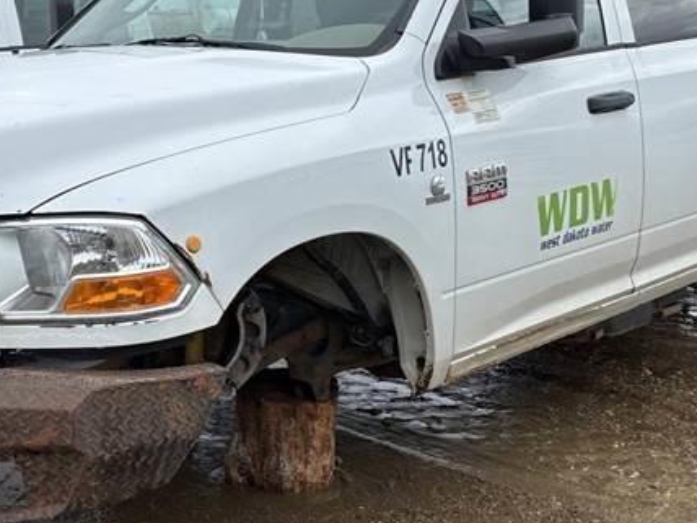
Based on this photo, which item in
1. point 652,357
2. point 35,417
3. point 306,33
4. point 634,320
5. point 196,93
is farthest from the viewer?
point 652,357

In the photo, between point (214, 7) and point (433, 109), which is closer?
point (433, 109)

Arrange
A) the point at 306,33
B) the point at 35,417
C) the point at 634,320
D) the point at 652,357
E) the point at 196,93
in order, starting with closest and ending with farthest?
the point at 35,417 < the point at 196,93 < the point at 306,33 < the point at 634,320 < the point at 652,357

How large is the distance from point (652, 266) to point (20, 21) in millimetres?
4914

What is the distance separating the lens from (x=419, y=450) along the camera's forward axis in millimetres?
5031

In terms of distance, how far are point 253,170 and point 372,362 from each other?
1069mm

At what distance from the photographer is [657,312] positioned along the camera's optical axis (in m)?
5.46

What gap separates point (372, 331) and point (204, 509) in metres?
0.89

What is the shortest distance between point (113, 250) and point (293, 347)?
1.02 metres

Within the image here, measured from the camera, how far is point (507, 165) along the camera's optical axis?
4172 millimetres

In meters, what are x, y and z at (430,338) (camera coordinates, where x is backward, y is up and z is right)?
(-3.95, -0.23, 0.25)

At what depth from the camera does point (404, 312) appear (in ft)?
13.0

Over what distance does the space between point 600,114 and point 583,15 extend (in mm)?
428

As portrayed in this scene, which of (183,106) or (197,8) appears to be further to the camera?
(197,8)

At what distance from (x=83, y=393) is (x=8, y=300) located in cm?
30

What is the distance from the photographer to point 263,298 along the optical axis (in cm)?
385

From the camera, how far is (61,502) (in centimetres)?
300

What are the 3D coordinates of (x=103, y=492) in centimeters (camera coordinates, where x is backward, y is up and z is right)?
(-305, -55, -58)

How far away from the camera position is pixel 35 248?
9.81 ft

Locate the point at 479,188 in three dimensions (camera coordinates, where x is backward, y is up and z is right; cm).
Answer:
(-405, 23, 41)

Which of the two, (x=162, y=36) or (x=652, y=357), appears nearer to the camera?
(x=162, y=36)

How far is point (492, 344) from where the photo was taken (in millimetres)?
4251

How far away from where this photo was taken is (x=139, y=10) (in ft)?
16.0
